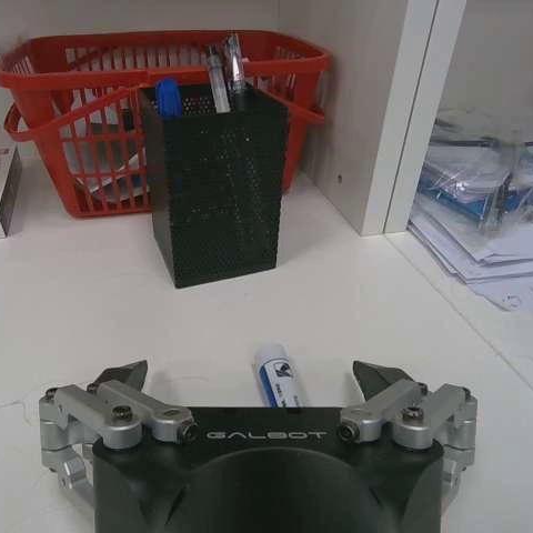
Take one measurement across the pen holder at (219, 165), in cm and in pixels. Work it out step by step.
Physical size ~ 11.9 cm
Edge pixels: (212, 98), (231, 277)
Apparent size = sqrt((231 - 212)**2 + (277 - 98)**2) = 180 px
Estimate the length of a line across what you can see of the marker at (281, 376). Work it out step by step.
Physical size ~ 1.7 cm
Edge pixels: (260, 383), (294, 372)
Apparent size = sqrt((294 - 260)**2 + (383 - 372)**2) = 36 px
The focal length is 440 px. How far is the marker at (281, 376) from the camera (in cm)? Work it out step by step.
Depth = focal length * physical size / apparent size = 440 * 1.7 / 36 = 20.8 cm
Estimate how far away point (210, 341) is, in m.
0.25
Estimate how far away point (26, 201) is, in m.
0.38
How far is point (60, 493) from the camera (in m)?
0.17
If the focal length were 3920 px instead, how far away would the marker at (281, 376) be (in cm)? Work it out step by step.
Depth = focal length * physical size / apparent size = 3920 * 1.7 / 36 = 185.1 cm
